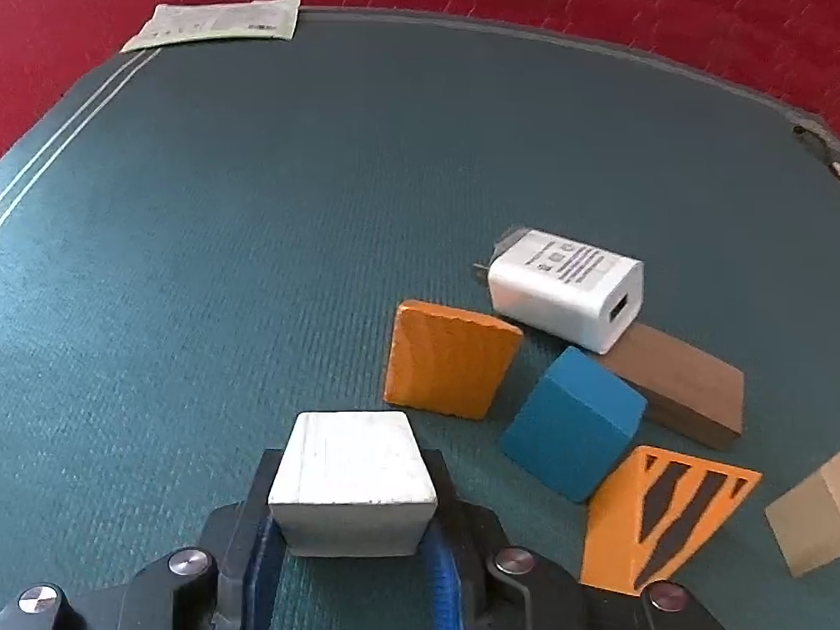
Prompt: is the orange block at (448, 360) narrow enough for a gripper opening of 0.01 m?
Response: nope

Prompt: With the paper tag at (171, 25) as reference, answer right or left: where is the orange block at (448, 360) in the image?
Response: right

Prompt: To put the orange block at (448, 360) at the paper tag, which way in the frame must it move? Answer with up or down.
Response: up

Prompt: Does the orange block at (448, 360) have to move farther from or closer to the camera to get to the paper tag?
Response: farther

